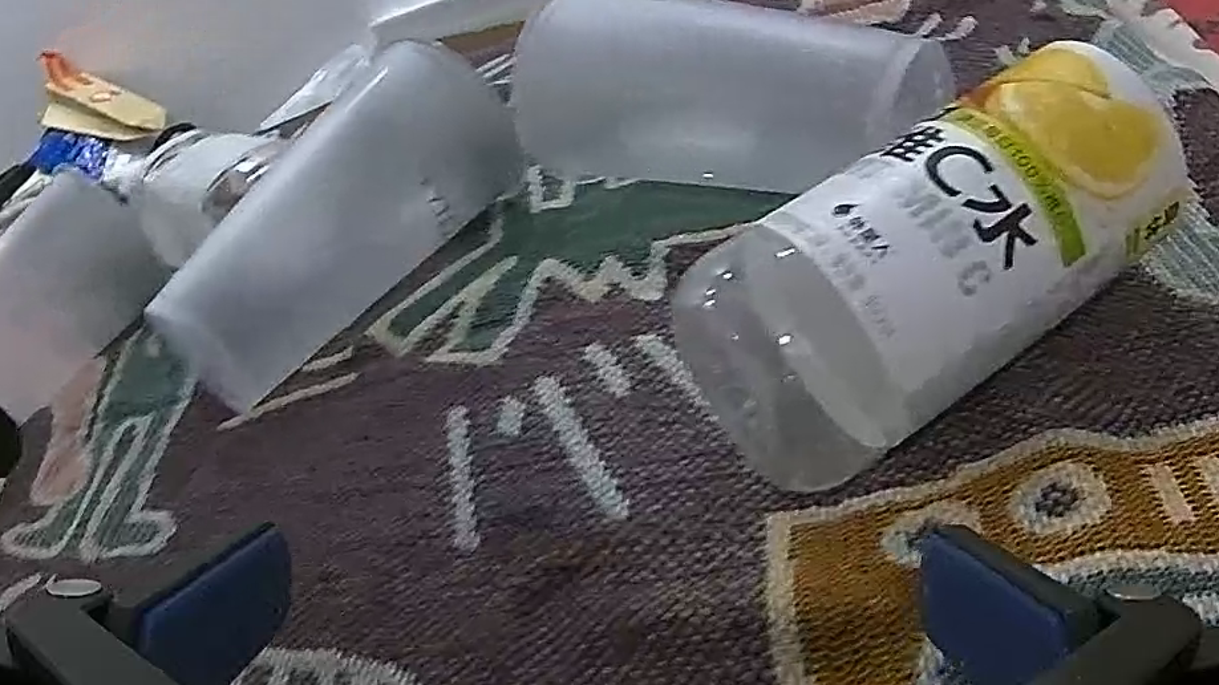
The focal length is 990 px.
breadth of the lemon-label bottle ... 57 millimeters
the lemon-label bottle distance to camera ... 199 millimeters
